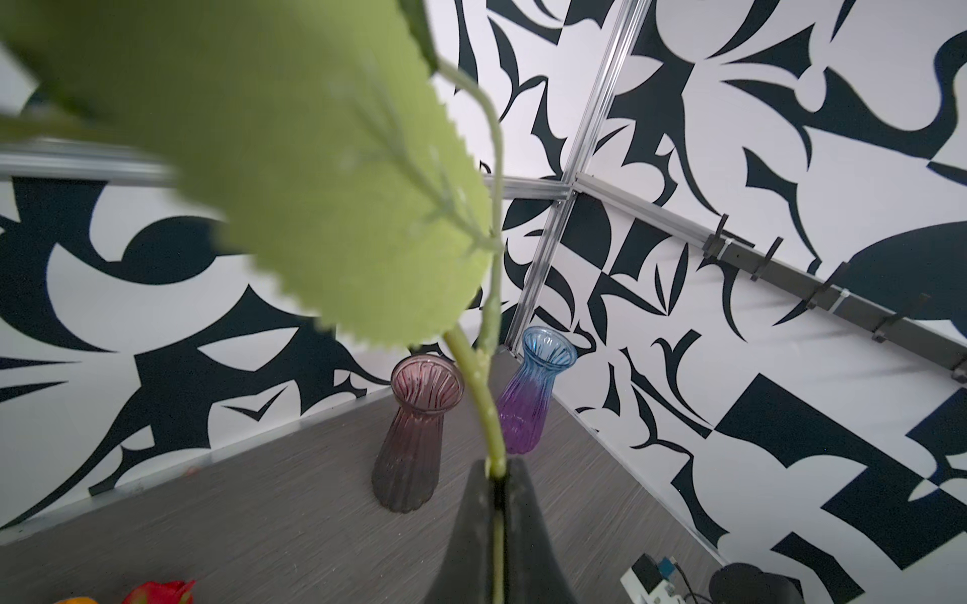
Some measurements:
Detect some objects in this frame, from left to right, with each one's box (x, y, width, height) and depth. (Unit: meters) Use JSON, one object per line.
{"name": "pink glass vase", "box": [372, 354, 92, 159], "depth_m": 0.473}
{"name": "blue purple glass vase", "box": [497, 326, 81, 128], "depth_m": 0.619}
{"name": "black plastic object", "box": [632, 553, 33, 40], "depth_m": 0.411}

